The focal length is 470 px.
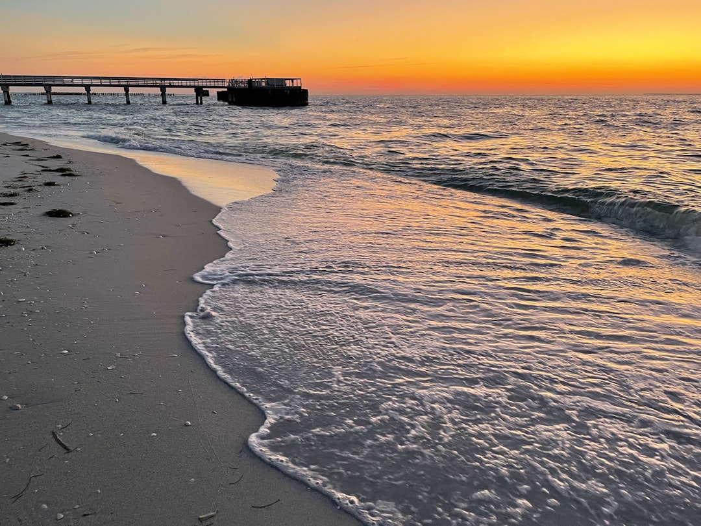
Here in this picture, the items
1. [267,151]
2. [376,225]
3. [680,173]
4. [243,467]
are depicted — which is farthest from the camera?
[267,151]

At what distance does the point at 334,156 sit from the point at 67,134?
41.2 ft

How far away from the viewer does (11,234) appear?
16.4ft

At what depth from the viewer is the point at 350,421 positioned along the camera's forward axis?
2.34 metres

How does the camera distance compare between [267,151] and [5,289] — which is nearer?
[5,289]

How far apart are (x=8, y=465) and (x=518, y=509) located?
6.90 ft

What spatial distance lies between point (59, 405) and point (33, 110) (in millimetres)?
56271

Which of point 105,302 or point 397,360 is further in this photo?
point 105,302

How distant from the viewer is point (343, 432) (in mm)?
2264

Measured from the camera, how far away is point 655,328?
3457 millimetres

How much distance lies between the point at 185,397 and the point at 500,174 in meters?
10.4

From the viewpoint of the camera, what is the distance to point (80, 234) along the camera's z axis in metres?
5.05

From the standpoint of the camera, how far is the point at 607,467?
2.07 metres

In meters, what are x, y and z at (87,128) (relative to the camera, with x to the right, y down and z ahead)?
(-13.43, -6.84, 23.89)

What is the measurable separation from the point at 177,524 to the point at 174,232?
13.7ft

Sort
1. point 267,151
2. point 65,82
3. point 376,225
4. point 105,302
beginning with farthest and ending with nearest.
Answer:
point 65,82 → point 267,151 → point 376,225 → point 105,302

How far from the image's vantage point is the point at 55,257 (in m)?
4.34

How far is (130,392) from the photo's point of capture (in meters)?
2.49

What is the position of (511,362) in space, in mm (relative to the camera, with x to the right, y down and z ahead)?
(1003, 620, 2912)

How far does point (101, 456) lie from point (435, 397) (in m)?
1.63

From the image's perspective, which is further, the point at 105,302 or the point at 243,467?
the point at 105,302

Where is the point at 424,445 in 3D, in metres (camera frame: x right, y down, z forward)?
(0.35, 0.85, 2.19)

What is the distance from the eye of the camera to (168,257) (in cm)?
461
